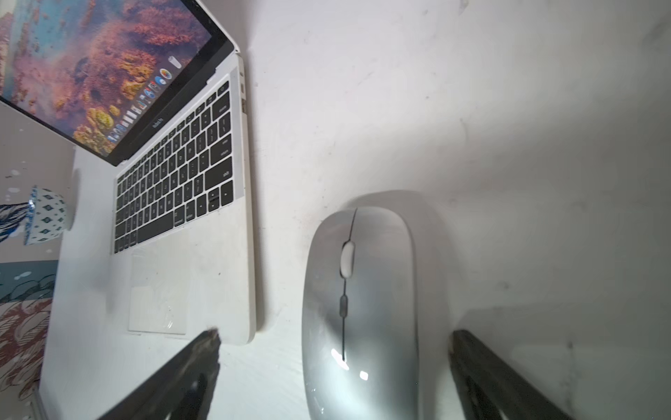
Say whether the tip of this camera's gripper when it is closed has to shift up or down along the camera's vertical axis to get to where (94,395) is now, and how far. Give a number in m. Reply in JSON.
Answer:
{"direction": "down", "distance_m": 0.191}

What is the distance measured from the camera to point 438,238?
10.0 centimetres

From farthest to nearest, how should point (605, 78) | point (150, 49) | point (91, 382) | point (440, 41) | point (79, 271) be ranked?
point (79, 271) > point (91, 382) > point (150, 49) > point (440, 41) > point (605, 78)

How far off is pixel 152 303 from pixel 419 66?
30.9cm

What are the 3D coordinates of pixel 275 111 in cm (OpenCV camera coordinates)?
(-4.2, -6.3, 16.4)

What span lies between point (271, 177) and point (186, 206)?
0.11 m

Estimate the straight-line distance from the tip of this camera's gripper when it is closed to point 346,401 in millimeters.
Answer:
18

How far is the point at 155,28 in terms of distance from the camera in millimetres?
193

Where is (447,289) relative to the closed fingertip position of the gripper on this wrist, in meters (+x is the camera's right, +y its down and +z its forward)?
(0.045, -0.019, 0.002)

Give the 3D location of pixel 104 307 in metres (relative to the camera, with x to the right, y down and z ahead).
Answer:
(-0.330, 0.132, 0.335)

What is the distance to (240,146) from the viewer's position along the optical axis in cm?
17.7

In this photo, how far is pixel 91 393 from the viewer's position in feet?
1.10

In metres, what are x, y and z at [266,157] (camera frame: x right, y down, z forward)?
(-0.048, -0.033, 0.165)

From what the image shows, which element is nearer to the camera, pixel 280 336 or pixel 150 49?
pixel 280 336

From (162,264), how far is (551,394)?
297 mm

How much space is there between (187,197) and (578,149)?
263 millimetres

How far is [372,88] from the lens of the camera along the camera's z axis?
124 millimetres

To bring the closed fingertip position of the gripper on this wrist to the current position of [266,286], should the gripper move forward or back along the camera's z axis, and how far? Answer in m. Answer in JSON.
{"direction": "forward", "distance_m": 0.060}

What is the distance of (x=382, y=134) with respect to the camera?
118 mm

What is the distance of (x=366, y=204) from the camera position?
0.12m

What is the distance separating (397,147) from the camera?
113 mm

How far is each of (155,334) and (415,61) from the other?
1.037ft

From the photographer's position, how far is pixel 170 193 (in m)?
0.24

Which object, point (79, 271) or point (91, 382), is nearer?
point (91, 382)

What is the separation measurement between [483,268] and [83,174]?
27.14 inches

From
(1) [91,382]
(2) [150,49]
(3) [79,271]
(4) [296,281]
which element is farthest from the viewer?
(3) [79,271]

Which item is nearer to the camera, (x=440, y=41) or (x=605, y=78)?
(x=605, y=78)
